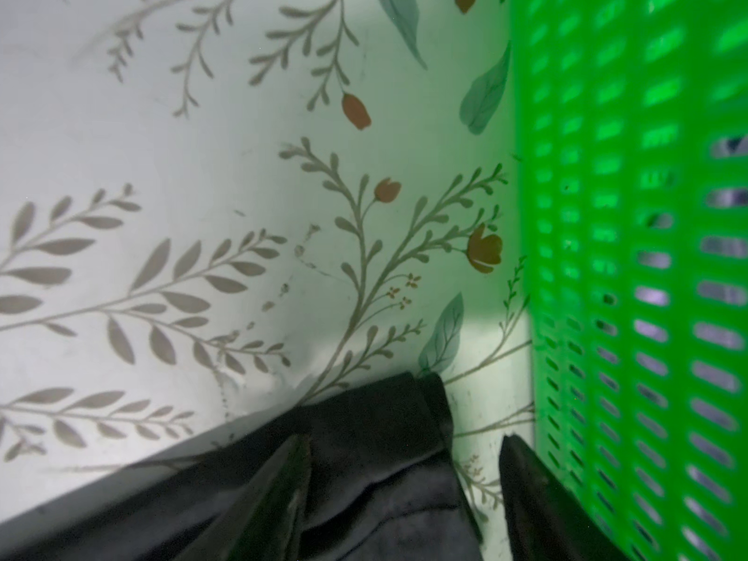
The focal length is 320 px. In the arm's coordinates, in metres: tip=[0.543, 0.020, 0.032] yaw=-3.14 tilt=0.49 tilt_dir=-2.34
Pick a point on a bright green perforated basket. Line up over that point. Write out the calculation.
Bright green perforated basket: at (696, 108)
Where the gripper would land: (389, 423)
Error right in the picture ≈ 0.040 m
Error up in the picture ≈ 0.083 m
Picture right, in the arm's axes = (cos(yaw), sin(yaw)) = (cos(-3.14), sin(-3.14)) = (-1.000, -0.002)
Picture up, in the arm's axes = (-sin(yaw), cos(yaw)) = (0.002, -1.000)
Move = error right × picture right + error up × picture up = 0.040 × (-1.000, -0.002) + 0.083 × (0.002, -1.000) = (-0.040, -0.083) m
New position = tip + move = (0.543, 0.020) + (-0.040, -0.083) = (0.503, -0.063) m
Length of the move = √((-0.040)² + (-0.083)²) = 0.092 m
Already lined up (within 0.02 m)? 0.092 ≥ 0.02, so no
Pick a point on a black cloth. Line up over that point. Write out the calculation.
Black cloth: at (384, 482)
Where the gripper would land: (389, 423)
Error right in the picture ≈ -0.002 m
Error up in the picture ≈ -0.019 m
Picture right, in the arm's axes = (cos(yaw), sin(yaw)) = (cos(-3.14), sin(-3.14)) = (-1.000, -0.002)
Picture up, in the arm's axes = (-sin(yaw), cos(yaw)) = (0.002, -1.000)
Move = error right × picture right + error up × picture up = -0.002 × (-1.000, -0.002) + (-0.019) × (0.002, -1.000) = (0.002, 0.019) m
New position = tip + move = (0.543, 0.020) + (0.002, 0.019) = (0.545, 0.039) m
Length of the move = √(0.002² + 0.019²) = 0.019 m
Already lined up (within 0.02 m)? 0.019 < 0.02, so yes
